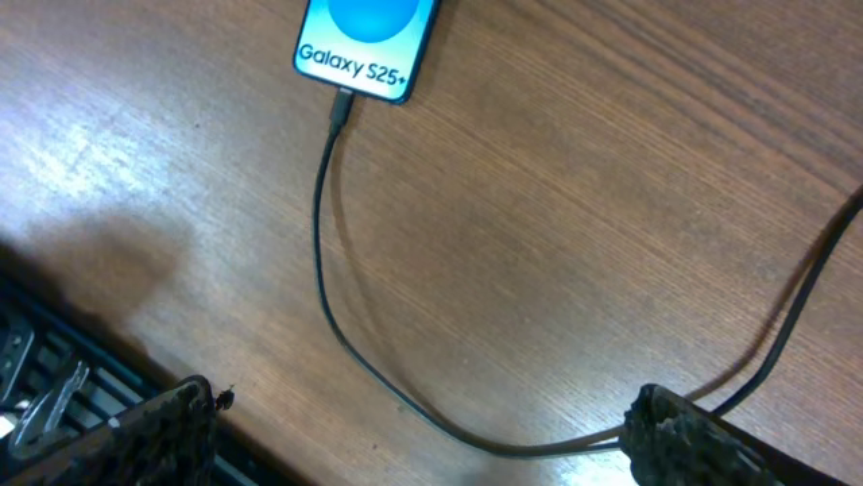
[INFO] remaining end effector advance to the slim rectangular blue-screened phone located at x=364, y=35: 20.2 cm
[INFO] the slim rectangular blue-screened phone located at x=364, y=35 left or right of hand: left
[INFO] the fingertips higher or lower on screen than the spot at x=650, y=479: higher
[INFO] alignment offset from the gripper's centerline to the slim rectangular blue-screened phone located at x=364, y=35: left by 3.7 cm, up by 7.5 cm
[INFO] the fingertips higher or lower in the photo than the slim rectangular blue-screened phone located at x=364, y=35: lower
